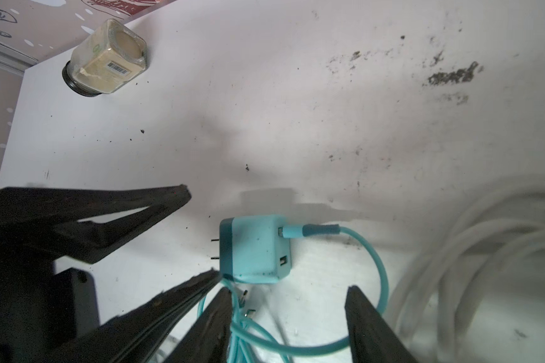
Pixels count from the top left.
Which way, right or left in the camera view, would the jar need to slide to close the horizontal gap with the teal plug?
Right
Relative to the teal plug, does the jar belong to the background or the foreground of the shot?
The background
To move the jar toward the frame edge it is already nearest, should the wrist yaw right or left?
Right
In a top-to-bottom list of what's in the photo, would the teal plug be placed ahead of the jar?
No
